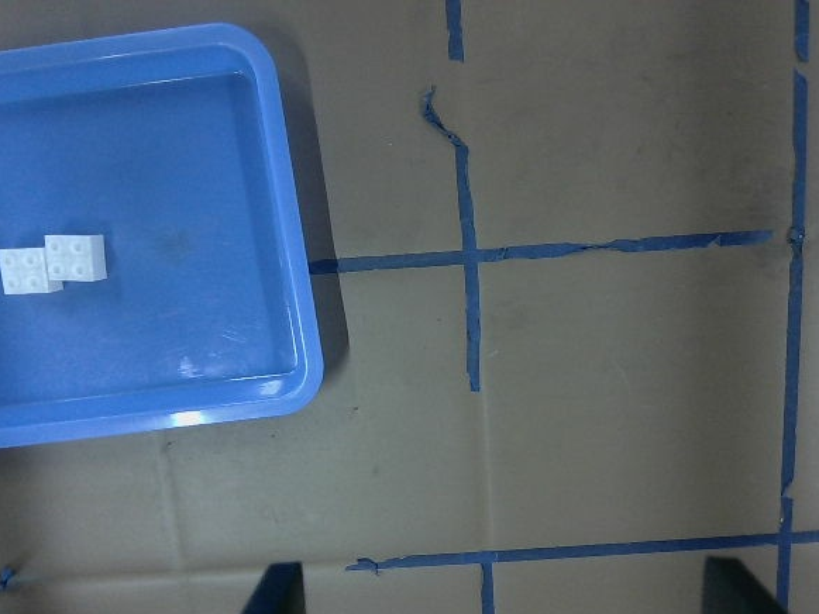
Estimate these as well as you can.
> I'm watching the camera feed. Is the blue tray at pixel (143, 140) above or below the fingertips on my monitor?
The blue tray at pixel (143, 140) appears above the fingertips in the picture.
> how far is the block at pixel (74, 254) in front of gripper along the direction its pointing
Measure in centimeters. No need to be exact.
Roughly 30 centimeters.
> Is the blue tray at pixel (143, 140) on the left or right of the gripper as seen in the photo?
Left!
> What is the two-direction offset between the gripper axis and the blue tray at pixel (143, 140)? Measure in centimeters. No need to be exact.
Move 23 centimeters left and 16 centimeters up.
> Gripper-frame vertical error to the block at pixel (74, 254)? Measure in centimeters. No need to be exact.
Move the gripper 8 centimeters up.
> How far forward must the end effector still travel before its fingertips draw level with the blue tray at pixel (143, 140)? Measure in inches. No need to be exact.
About 13 inches along the axis.
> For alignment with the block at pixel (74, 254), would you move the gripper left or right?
The answer is left.
